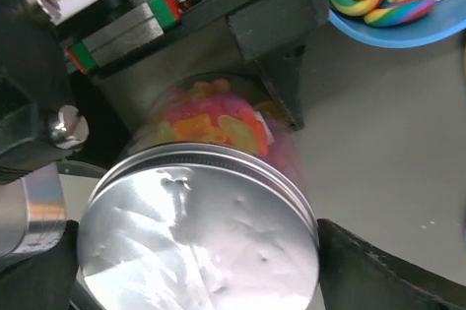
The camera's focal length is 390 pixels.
**Question:** Is 5 centimeters more than the distance from the fingertips to the metal lid @ [198, 253]? Reply YES or NO.
**Answer:** YES

